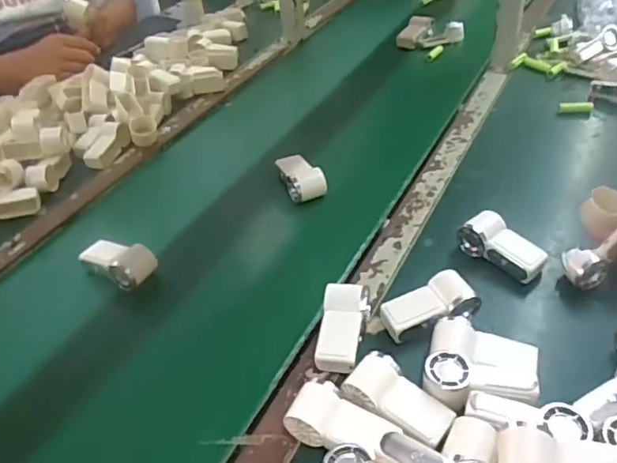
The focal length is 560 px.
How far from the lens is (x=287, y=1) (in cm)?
107.1

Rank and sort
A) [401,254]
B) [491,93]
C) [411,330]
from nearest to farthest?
[411,330], [401,254], [491,93]

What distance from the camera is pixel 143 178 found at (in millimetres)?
803

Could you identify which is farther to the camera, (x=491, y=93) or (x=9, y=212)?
(x=491, y=93)

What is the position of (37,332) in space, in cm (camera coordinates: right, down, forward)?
(-29.6, 11.0, 61.2)

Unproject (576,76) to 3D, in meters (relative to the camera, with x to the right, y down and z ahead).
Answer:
(0.417, -0.242, 0.870)

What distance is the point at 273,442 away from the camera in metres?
0.485

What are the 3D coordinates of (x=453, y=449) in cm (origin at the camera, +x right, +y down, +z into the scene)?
(11.4, 17.1, 44.1)

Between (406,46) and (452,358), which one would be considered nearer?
(452,358)

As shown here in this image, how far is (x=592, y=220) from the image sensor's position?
1.961 ft

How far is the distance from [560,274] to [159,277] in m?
0.451

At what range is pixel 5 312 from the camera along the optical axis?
2.078ft

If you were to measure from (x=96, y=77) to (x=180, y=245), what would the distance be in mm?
383

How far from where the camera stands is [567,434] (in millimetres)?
427

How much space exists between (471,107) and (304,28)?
0.427 m

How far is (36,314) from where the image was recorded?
62.8cm

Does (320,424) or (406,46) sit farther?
(406,46)

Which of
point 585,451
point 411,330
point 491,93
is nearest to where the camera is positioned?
point 585,451

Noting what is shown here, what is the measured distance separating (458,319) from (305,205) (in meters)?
0.279

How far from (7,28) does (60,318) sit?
79.2 cm

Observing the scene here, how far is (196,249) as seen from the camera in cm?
69.3

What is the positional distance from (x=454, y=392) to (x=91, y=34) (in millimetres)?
949

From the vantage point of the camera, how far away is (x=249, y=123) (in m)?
0.914
